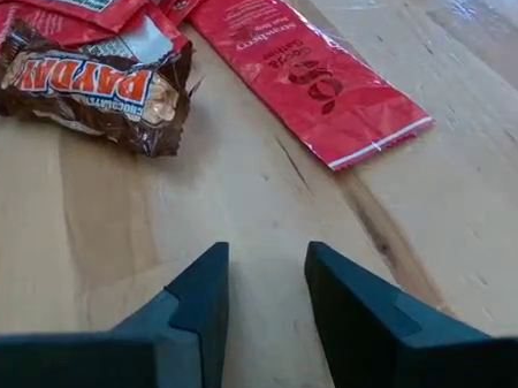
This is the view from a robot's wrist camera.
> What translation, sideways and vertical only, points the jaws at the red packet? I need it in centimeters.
Right by 1.6cm, up by 4.8cm
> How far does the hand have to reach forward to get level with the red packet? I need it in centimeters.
6.4cm
